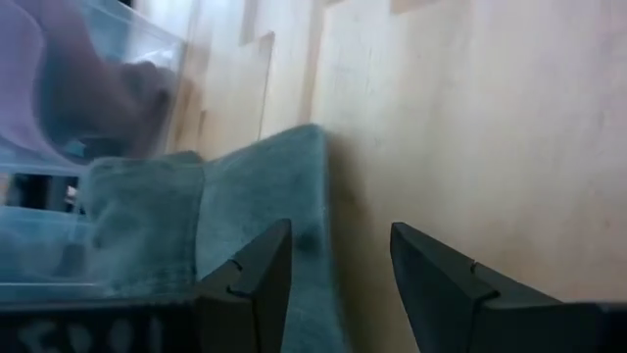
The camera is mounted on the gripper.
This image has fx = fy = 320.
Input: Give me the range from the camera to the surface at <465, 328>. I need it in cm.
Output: Approximately 6.4cm.
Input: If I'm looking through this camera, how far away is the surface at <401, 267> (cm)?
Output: Around 9.4cm.
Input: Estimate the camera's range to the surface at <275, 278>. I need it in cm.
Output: About 7.6cm.
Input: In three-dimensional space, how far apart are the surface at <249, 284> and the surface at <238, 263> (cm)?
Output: About 1.1cm.
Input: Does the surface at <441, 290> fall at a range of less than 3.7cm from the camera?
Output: No.
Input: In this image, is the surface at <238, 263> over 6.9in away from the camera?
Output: No.
